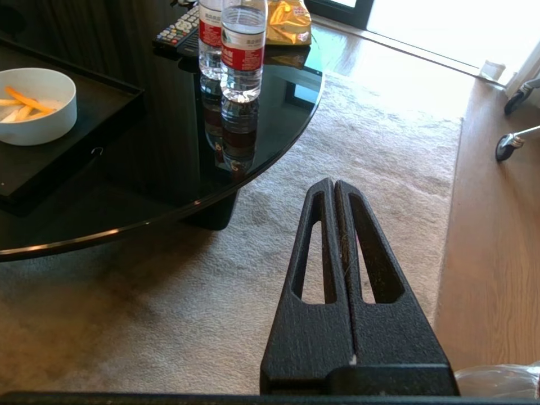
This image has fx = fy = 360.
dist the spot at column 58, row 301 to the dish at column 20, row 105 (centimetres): 46.0
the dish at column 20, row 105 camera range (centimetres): 52.3
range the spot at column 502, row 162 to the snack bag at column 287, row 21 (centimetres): 101.2
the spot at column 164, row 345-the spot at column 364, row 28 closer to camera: spot at column 164, row 345
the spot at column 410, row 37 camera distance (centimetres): 185.3
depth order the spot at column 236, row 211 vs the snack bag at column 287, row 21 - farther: spot at column 236, row 211
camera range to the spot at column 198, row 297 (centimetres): 83.7
